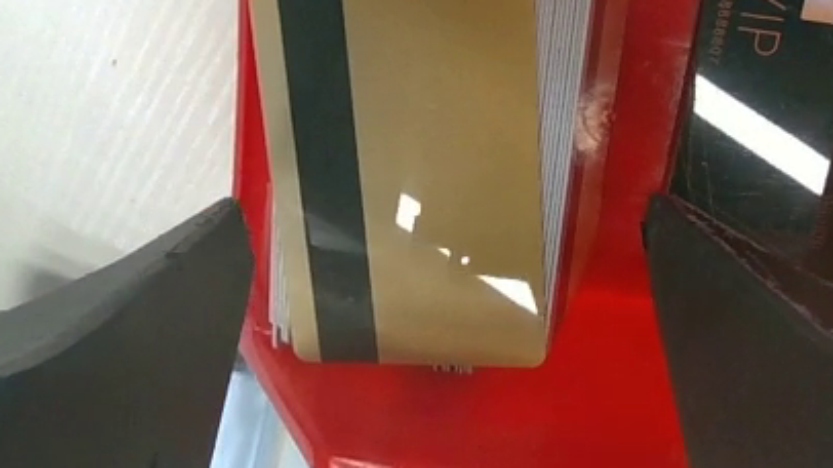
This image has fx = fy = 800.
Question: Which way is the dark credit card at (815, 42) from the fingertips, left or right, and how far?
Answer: Right: 88 mm.

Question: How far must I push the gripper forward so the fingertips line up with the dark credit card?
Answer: About 55 mm.

